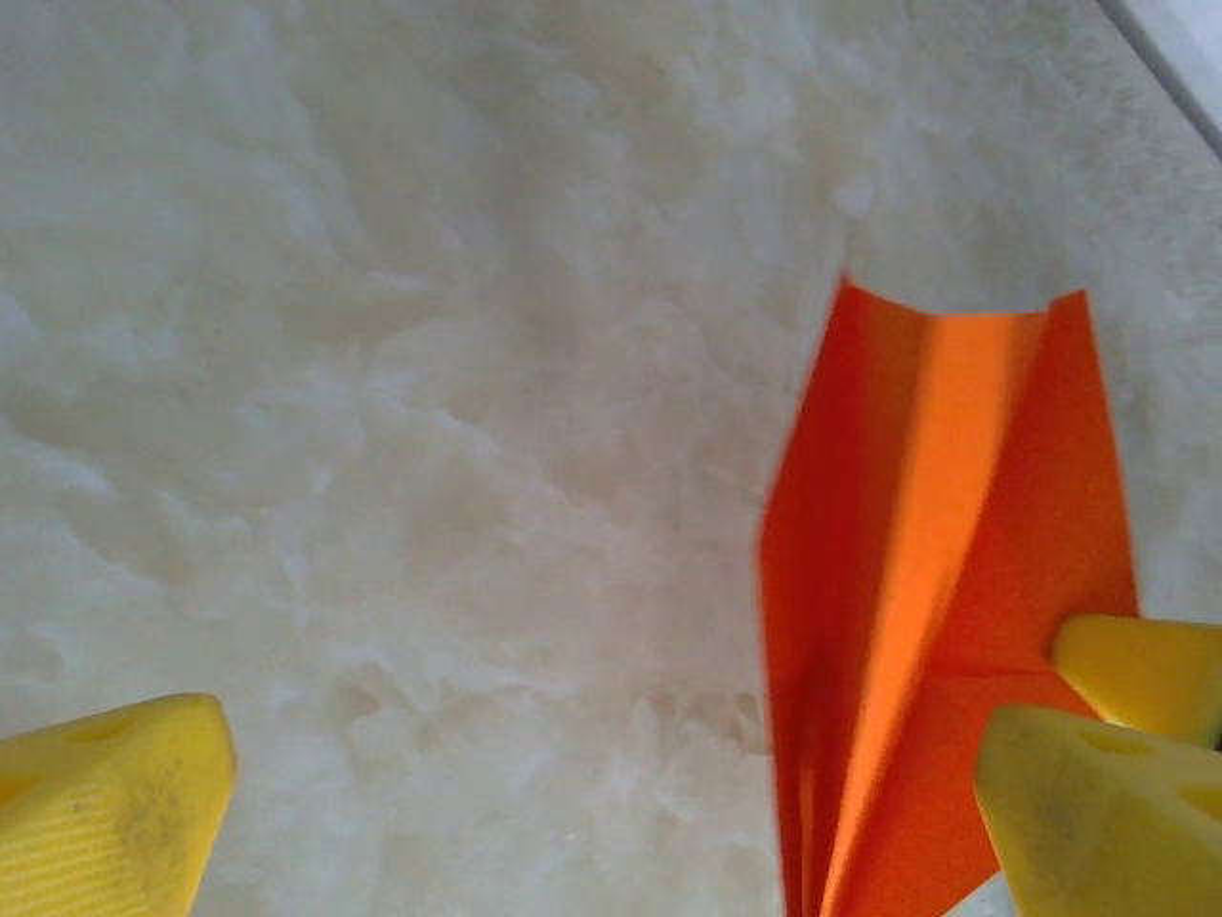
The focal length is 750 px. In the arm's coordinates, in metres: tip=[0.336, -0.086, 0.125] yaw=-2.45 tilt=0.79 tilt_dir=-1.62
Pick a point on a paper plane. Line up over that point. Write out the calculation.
Paper plane: pixel (938, 574)
Where the gripper would land: (347, 638)
Error right in the image ≈ 0.116 m
Error up in the image ≈ 0.018 m
Image right, in the arm's axes = (cos(yaw), sin(yaw)) = (cos(-2.45), sin(-2.45)) = (-0.770, -0.638)
Image up, in the arm's axes = (-sin(yaw), cos(yaw)) = (0.638, -0.770)
Move = error right · image right + error up · image up = 0.116 · (-0.770, -0.638) + 0.018 · (0.638, -0.770) = (-0.078, -0.088) m
Target = tip + move = (0.336, -0.086) + (-0.078, -0.088) = (0.258, -0.174) m
Length of the move = √((-0.078)² + (-0.088)²) = 0.118 m
Already lined up (within 0.02 m)? 0.118 ≥ 0.02, so no
